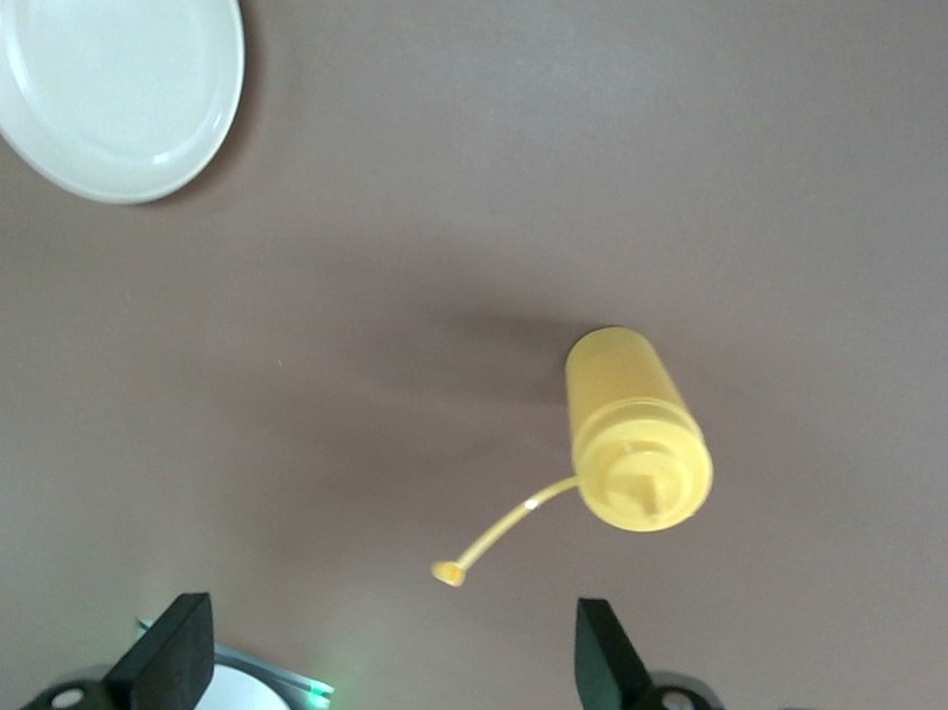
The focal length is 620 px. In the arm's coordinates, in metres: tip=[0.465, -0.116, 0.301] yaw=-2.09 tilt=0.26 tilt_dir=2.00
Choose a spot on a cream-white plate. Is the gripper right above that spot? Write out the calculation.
Cream-white plate: at (102, 88)
Spot straight below the gripper: (485, 332)
Offset right in the image ≈ -0.266 m
Offset up in the image ≈ 0.171 m
Image right, in the arm's axes = (cos(yaw), sin(yaw)) = (cos(-2.09), sin(-2.09)) = (-0.496, -0.868)
Image up, in the arm's axes = (-sin(yaw), cos(yaw)) = (0.868, -0.496)
Move = offset right · image right + offset up · image up = -0.266 · (-0.496, -0.868) + 0.171 · (0.868, -0.496) = (0.280, 0.146) m
New position = tip + move = (0.465, -0.116) + (0.280, 0.146) = (0.745, 0.030) m
Distance to move = √(0.280² + 0.146²) = 0.316 m
Lined up (within 0.02 m)? 0.316 ≥ 0.02, so no
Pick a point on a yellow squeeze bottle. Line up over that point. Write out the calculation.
Yellow squeeze bottle: at (637, 431)
Spot straight below the gripper: (485, 332)
Offset right in the image ≈ 0.082 m
Offset up in the image ≈ -0.004 m
Image right, in the arm's axes = (cos(yaw), sin(yaw)) = (cos(-2.09), sin(-2.09)) = (-0.496, -0.868)
Image up, in the arm's axes = (-sin(yaw), cos(yaw)) = (0.868, -0.496)
Move = offset right · image right + offset up · image up = 0.082 · (-0.496, -0.868) + (-0.004) · (0.868, -0.496) = (-0.044, -0.069) m
New position = tip + move = (0.465, -0.116) + (-0.044, -0.069) = (0.421, -0.185) m
Distance to move = √((-0.044)² + (-0.069)²) = 0.082 m
Lined up already (within 0.02 m)? 0.082 ≥ 0.02, so no
